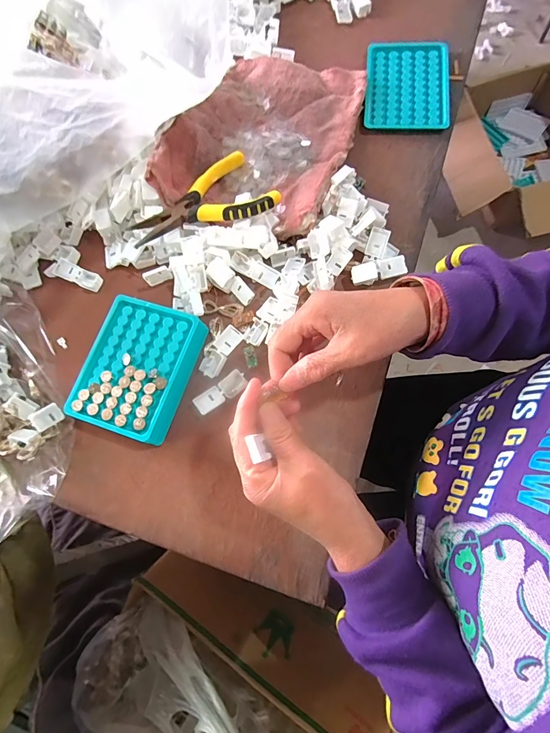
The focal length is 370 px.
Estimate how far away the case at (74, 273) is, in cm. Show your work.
Endpoints: (50, 265), (102, 284)
Physical span ≈ 6.3 cm
Apparent span = √((102 - 50)² + (284 - 265)²) = 55 px
Depth = focal length · physical span / apparent span = 370 · 6.3 / 55 = 42.4 cm
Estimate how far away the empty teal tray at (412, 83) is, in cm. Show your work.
Endpoints: (406, 42), (406, 133)
Physical span ≈ 10.7 cm
Apparent span = 133 - 42 = 91 px
Depth = focal length · physical span / apparent span = 370 · 10.7 / 91 = 43.5 cm
